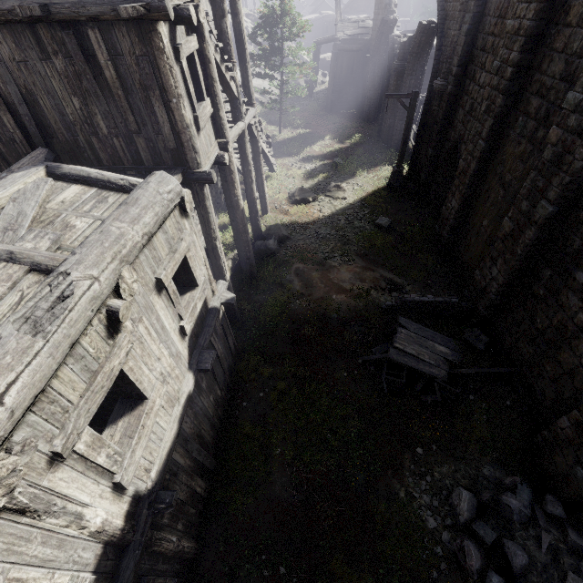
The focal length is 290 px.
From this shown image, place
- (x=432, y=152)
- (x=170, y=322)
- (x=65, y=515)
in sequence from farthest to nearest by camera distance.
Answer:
(x=432, y=152) > (x=170, y=322) > (x=65, y=515)

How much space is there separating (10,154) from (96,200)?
430cm

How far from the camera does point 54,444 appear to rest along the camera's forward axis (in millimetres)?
2715

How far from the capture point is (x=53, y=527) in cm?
273

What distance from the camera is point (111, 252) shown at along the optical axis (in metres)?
3.41

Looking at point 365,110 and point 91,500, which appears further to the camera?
point 365,110

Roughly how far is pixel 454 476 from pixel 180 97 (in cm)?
1036

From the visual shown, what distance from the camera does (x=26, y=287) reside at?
326 cm

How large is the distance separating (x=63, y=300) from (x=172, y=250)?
2.07m

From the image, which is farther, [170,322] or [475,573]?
[475,573]

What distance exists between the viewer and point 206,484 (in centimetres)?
607

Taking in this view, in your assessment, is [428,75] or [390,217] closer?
[390,217]

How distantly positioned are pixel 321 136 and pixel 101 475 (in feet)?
83.1

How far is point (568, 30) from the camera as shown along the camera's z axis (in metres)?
6.99

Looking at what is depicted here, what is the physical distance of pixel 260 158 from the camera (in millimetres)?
13156

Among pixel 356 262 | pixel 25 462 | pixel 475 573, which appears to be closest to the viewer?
pixel 25 462

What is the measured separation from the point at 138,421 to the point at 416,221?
14705 mm

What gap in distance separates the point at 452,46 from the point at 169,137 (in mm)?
13553

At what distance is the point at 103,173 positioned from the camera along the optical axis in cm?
505

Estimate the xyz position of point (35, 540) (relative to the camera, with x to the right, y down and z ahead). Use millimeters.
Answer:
(-2251, 2195, 2568)

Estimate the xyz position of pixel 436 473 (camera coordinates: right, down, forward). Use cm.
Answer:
(345, 432, 693)

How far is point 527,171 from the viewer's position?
8.16 meters

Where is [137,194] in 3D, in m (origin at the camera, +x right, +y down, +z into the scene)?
(-2.25, -1.41, 4.24)
